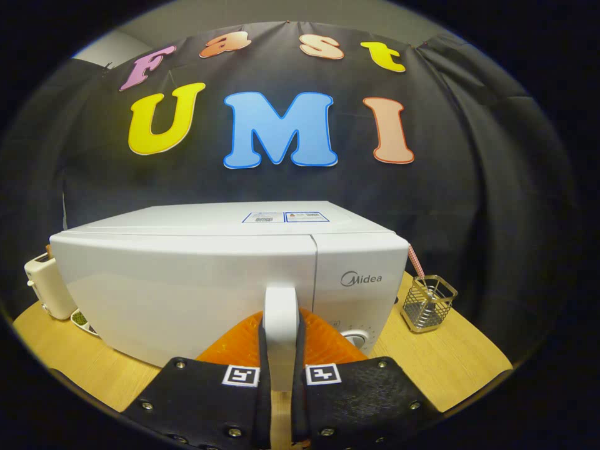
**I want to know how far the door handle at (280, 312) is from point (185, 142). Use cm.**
approx. 65.0 cm

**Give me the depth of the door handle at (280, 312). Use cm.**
approx. 10.9 cm

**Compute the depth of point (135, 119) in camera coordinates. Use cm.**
approx. 48.0 cm

